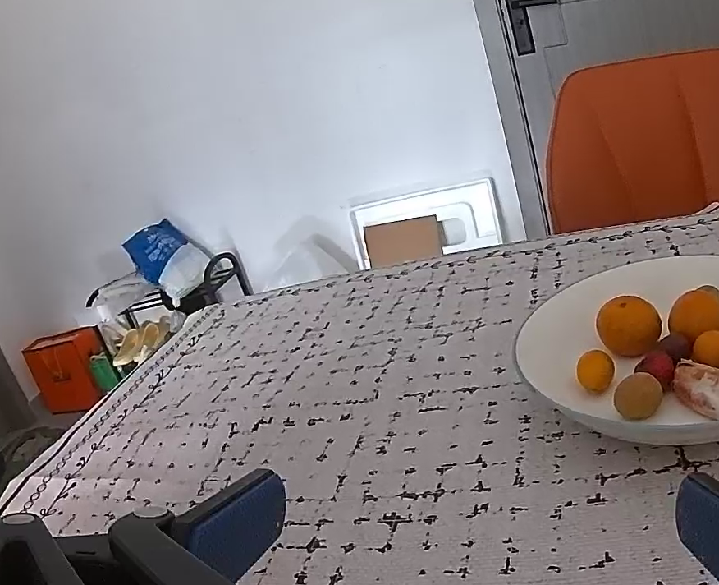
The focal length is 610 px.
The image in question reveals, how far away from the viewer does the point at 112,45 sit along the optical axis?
6.541 feet

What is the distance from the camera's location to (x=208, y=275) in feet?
6.762

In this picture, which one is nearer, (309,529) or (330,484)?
(309,529)

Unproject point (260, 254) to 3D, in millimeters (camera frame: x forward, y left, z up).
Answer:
(2166, 354, 136)

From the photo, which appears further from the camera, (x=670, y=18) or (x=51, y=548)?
(x=670, y=18)

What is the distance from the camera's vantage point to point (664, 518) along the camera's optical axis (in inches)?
9.68

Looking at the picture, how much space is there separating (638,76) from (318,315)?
1.922ft

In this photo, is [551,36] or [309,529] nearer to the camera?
[309,529]

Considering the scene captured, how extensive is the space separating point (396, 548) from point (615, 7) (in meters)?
1.678

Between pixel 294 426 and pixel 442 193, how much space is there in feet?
4.964

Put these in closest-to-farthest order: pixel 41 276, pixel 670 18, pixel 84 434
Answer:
pixel 84 434 → pixel 670 18 → pixel 41 276

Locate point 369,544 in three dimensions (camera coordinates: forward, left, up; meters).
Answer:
(0.301, -0.002, -0.130)

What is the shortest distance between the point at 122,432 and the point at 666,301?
1.505 ft

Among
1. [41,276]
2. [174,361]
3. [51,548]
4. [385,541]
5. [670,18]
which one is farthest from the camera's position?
[41,276]

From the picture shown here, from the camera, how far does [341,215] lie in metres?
2.018

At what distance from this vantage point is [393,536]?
0.301 metres

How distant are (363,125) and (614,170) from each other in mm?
1203

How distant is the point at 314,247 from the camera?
77.20 inches

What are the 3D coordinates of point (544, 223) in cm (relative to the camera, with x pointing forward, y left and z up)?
(180.7, -56.0, 21.7)

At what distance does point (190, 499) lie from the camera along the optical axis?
1.293ft

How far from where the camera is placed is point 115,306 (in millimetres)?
2186

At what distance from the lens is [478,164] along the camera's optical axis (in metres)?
1.813

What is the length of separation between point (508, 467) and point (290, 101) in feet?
5.799
